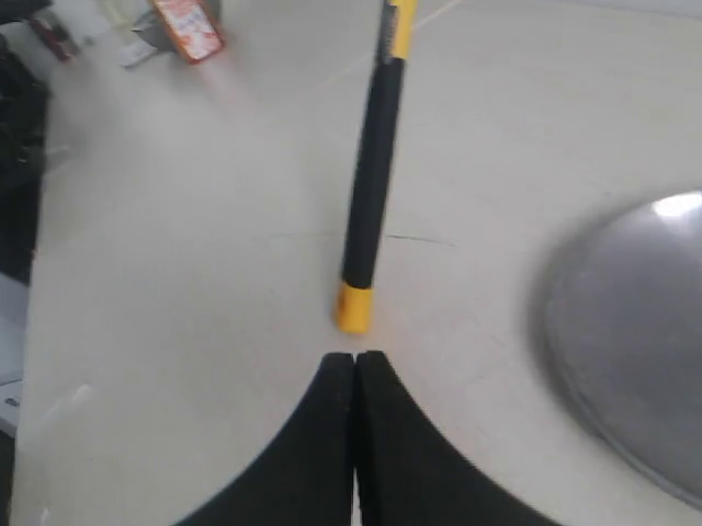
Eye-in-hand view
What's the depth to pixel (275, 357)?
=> Approximately 391 mm.
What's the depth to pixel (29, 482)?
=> Approximately 395 mm.
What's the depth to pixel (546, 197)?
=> Approximately 406 mm.
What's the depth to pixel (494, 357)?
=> Approximately 322 mm.
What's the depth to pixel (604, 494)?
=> Approximately 248 mm.
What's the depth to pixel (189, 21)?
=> Approximately 1017 mm.
